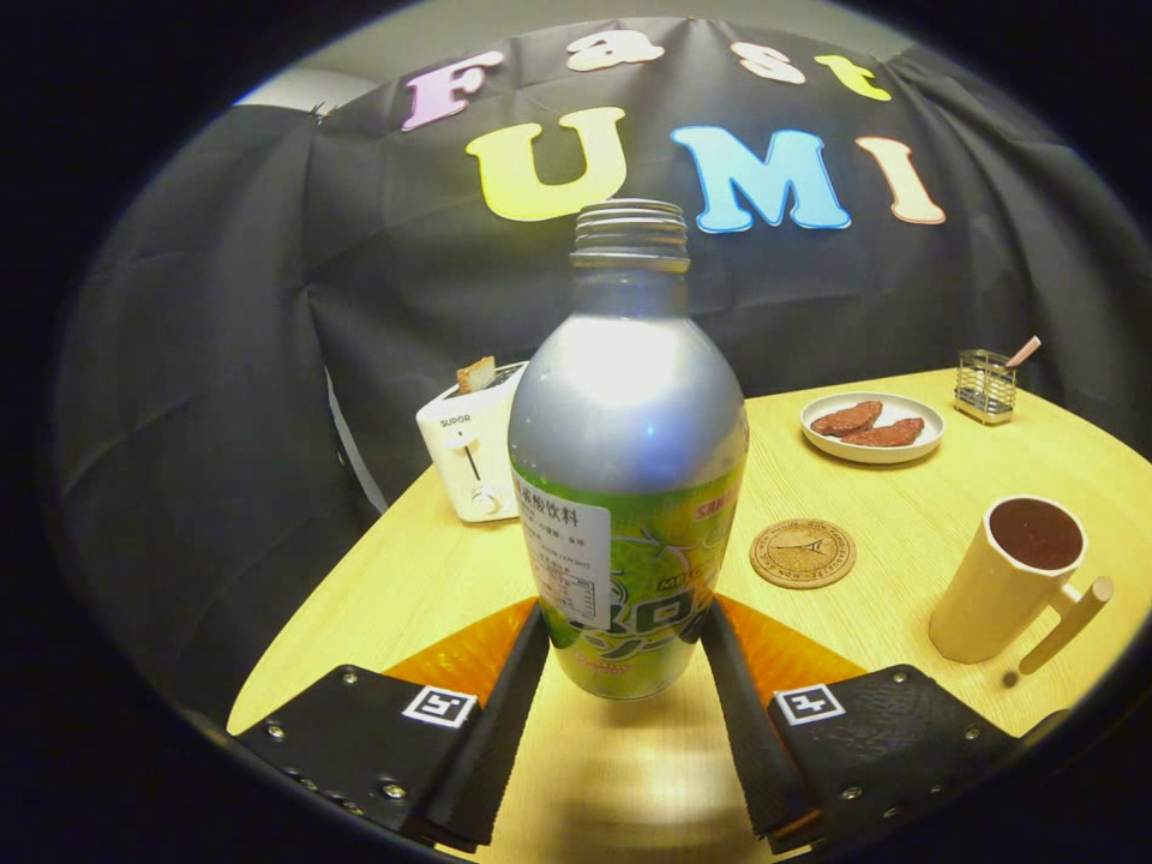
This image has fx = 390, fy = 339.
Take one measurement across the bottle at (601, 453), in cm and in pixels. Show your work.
Actual size ≈ 5.7 cm
Opposite edges: (512, 471), (747, 425)
Size in pixels = sqrt((747 - 512)^2 + (471 - 425)^2) = 239 px
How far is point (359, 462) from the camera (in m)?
0.755
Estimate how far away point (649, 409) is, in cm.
7.8
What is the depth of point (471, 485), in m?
0.394
